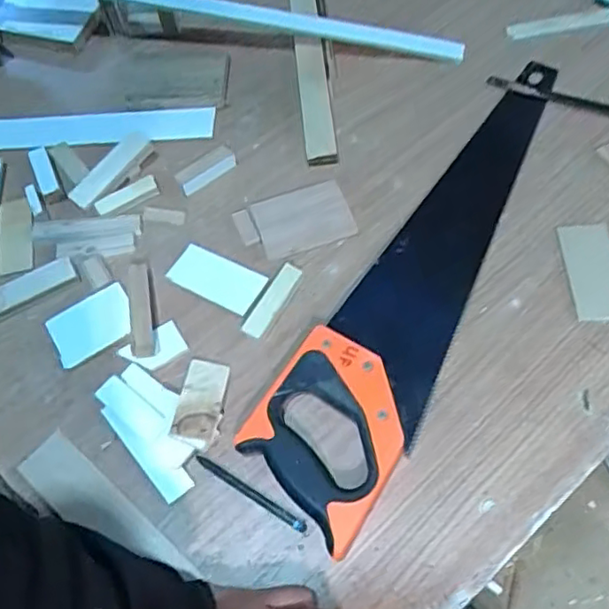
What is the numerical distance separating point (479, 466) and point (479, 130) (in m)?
0.343

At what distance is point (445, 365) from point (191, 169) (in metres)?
0.319

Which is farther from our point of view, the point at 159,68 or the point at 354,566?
the point at 159,68

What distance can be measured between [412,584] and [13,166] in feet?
1.922

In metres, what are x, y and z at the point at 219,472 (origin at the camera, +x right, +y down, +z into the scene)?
(-0.067, 0.131, 0.494)

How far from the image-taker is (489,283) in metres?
0.555

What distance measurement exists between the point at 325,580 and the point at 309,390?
13.9 centimetres

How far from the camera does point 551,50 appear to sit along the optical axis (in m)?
0.698

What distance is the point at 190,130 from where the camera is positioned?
2.200 ft

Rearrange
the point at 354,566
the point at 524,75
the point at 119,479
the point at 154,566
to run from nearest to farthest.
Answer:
the point at 154,566 < the point at 354,566 < the point at 119,479 < the point at 524,75

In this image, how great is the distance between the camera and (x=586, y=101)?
2.144 ft

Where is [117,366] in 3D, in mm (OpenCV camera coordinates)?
(-161, 53, 542)

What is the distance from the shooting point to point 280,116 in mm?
683

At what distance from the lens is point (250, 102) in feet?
2.293

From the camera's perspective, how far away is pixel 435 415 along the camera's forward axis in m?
0.503

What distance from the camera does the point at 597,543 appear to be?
3.686ft

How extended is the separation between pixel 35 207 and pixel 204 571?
0.395m

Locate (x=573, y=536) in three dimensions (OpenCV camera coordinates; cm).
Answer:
(48.1, 41.6, 113.0)

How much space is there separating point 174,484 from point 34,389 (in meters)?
0.160

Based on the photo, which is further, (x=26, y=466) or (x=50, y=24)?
(x=50, y=24)

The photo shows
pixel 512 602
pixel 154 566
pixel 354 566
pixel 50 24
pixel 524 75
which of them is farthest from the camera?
pixel 512 602

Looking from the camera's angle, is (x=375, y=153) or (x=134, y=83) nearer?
(x=375, y=153)

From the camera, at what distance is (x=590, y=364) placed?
1.683 feet
